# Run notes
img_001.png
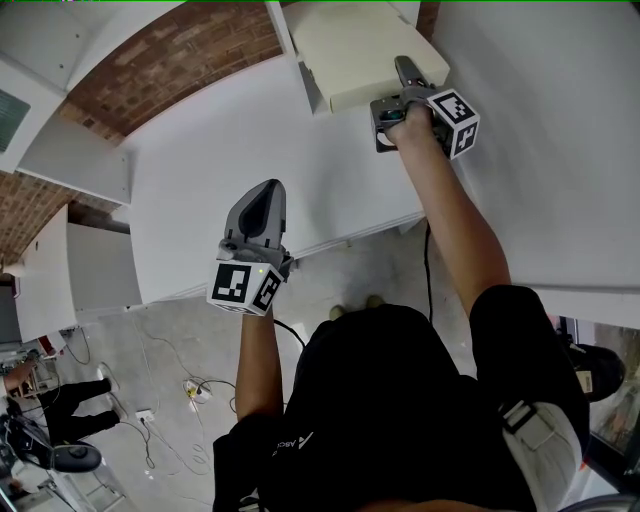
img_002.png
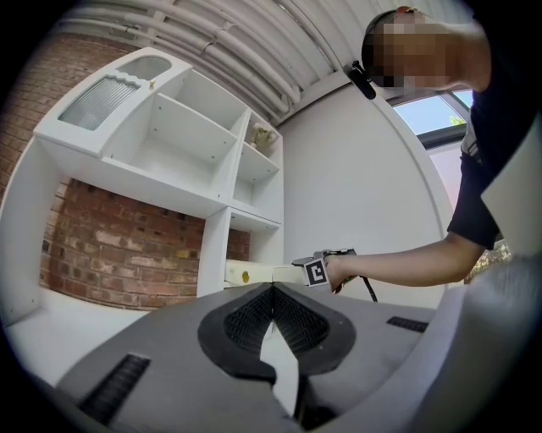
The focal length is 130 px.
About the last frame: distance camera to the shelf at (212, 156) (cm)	61.8
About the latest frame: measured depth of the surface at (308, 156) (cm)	109.1
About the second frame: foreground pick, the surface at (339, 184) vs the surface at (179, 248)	surface at (179, 248)
